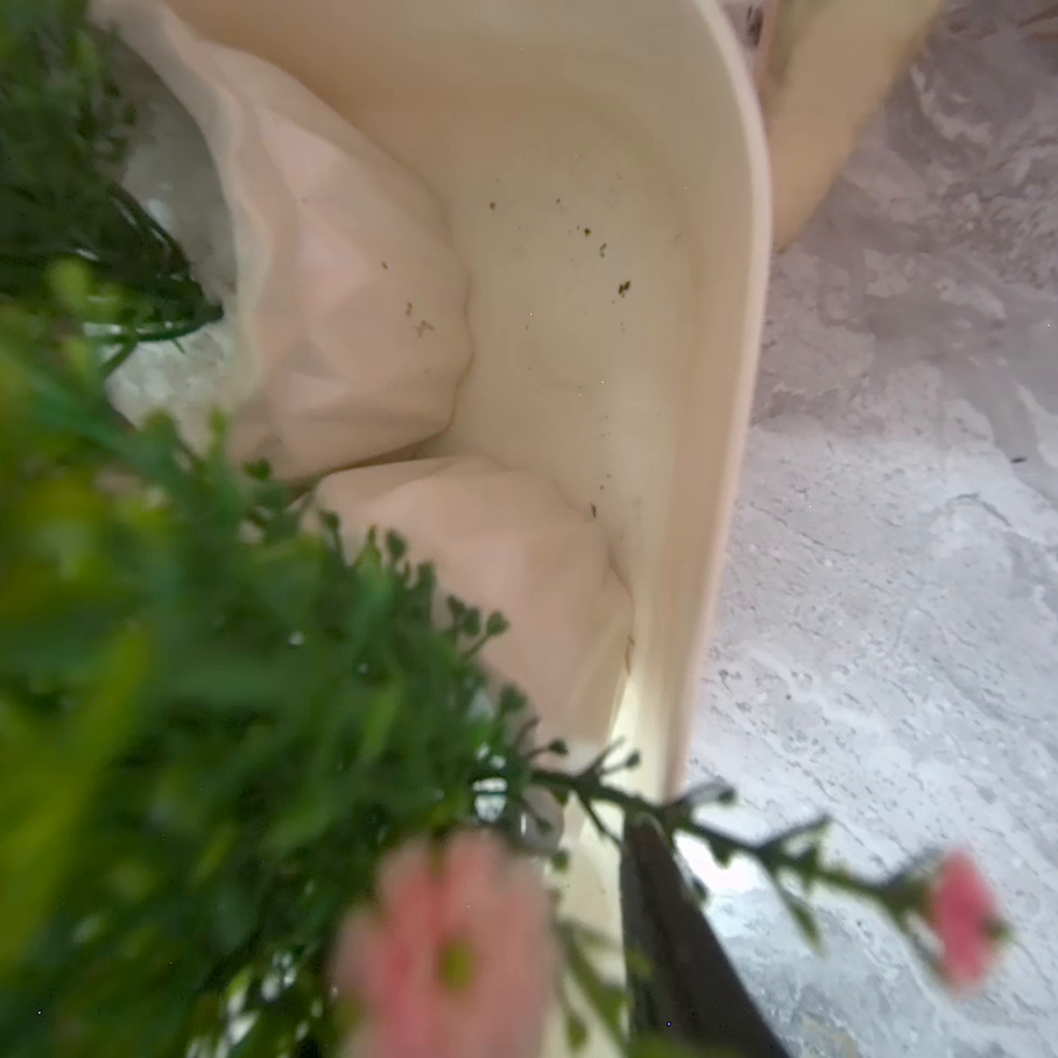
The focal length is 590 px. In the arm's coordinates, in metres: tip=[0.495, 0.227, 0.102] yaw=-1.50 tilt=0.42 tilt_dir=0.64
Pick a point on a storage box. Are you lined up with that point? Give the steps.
Storage box: pixel (606, 230)
Going straight down, the gripper lands at: (603, 675)
Offset right in the image: about -0.001 m
Offset up in the image: about 0.112 m
Image right, in the arm's axes = (cos(yaw), sin(yaw)) = (cos(-1.50), sin(-1.50)) = (0.071, -0.997)
Image up, in the arm's axes = (-sin(yaw), cos(yaw)) = (0.997, 0.071)
Move = offset right * image right + offset up * image up = -0.001 * (0.071, -0.997) + 0.112 * (0.997, 0.071) = (0.112, 0.009) m
New position = tip + move = (0.495, 0.227) + (0.112, 0.009) = (0.607, 0.236) m
Distance to move = sqrt(0.112^2 + 0.009^2) = 0.112 m
Lined up (within 0.02 m)? 0.112 >= 0.02, so no
